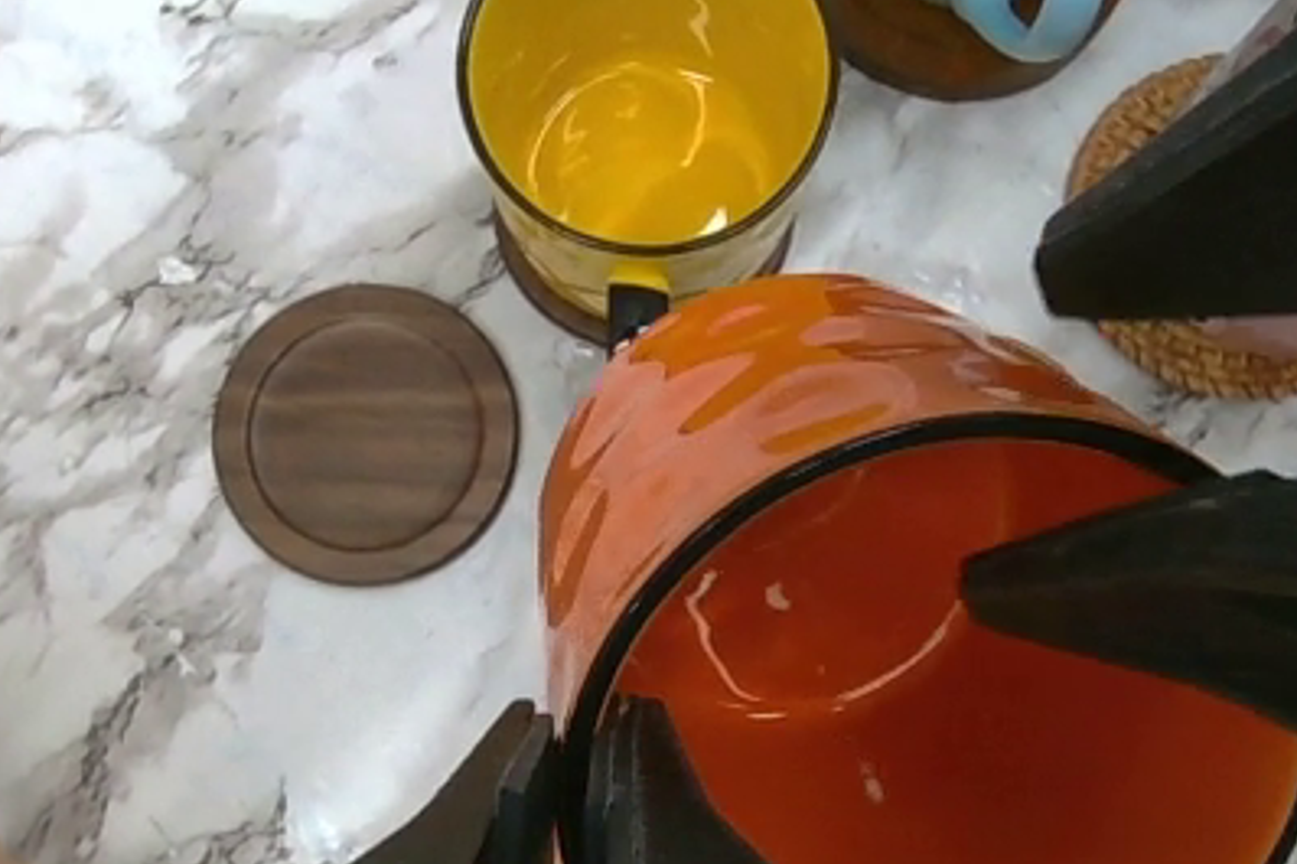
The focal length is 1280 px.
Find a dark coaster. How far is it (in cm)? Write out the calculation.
Location: (363, 409)
Endpoints: (213, 435), (516, 435)
Size in the image = 516 - 213 = 303 px
Actual size: about 8.9 cm
Distance = focal length * actual size / size in the image = 1280 * 8.9 / 303 = 37.6 cm
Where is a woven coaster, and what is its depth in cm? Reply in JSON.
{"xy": [1168, 350], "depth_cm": 38.0}
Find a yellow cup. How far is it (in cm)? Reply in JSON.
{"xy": [646, 73], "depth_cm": 36.9}
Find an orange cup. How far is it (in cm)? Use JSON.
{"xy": [783, 467], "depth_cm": 12.5}
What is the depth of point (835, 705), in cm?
20.2
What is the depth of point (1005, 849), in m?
0.177
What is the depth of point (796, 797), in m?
0.190
